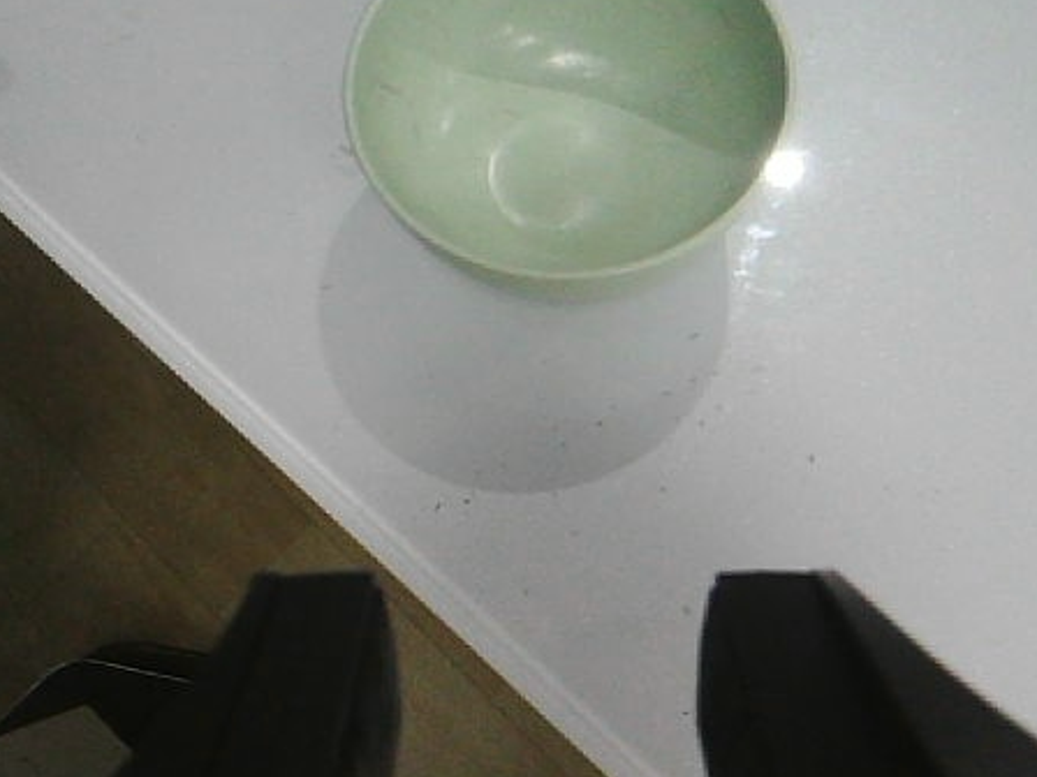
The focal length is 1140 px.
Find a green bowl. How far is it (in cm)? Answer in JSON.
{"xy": [565, 77], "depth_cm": 38.7}
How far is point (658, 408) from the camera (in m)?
0.36
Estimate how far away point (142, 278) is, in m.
0.39
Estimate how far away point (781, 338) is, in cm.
36.9
